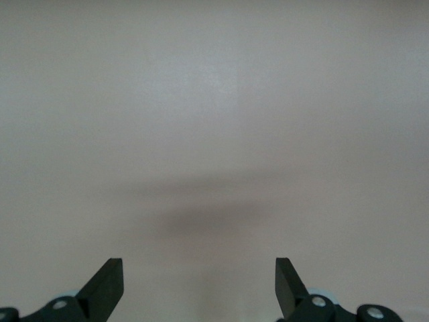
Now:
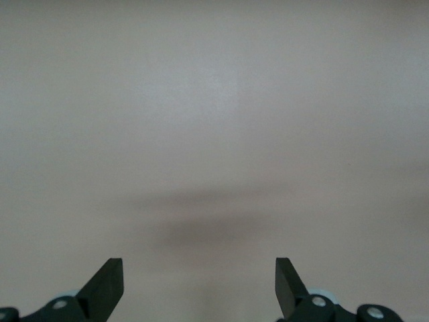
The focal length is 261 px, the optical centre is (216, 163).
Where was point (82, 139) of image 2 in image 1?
[82, 136]
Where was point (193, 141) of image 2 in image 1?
[193, 138]
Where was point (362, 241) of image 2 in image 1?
[359, 236]
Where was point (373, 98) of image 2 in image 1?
[371, 95]
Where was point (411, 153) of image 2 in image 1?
[408, 149]
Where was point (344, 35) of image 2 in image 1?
[344, 32]
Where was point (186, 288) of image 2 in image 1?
[187, 281]
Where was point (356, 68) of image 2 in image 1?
[355, 65]
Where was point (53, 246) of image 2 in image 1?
[56, 241]
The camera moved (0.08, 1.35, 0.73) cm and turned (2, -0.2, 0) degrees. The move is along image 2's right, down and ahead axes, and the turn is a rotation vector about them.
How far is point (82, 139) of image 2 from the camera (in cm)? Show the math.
Match in image 1: (82, 136)
Lens distortion: small
Without the rotation = (82, 136) rotated by (-2, 0.2, 0) degrees = (84, 145)
Disparity in y = 145 - 139 = 6 px, too small to triangulate
Depth ≈ 57.8 cm
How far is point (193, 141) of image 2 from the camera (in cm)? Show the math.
Match in image 1: (193, 138)
Lens distortion: small
Without the rotation = (193, 138) rotated by (-2, 0.2, 0) degrees = (194, 147)
Disparity in y = 147 - 141 = 6 px, too small to triangulate
Depth ≈ 58.6 cm
